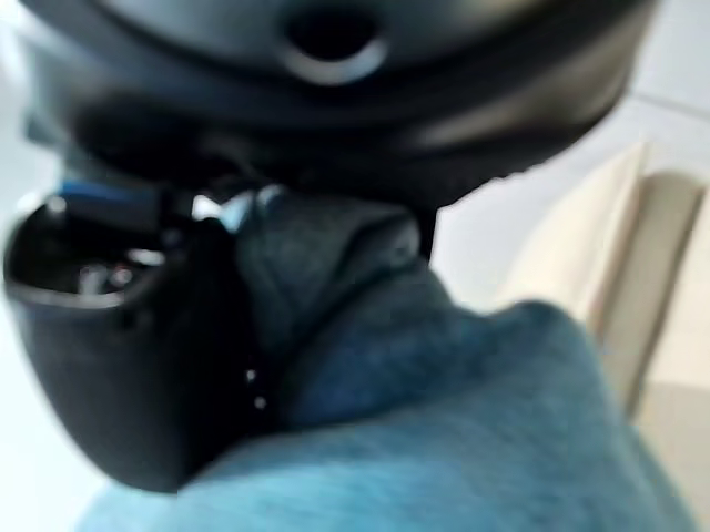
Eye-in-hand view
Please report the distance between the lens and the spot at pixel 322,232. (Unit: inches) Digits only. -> 2.5
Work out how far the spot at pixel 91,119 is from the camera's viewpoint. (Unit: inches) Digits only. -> 2.1
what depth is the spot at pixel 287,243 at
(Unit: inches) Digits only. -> 2.4
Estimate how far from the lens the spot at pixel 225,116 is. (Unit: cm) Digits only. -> 5.0
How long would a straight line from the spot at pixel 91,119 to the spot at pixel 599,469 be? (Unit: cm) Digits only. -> 10.5
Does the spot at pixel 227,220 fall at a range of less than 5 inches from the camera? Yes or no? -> yes
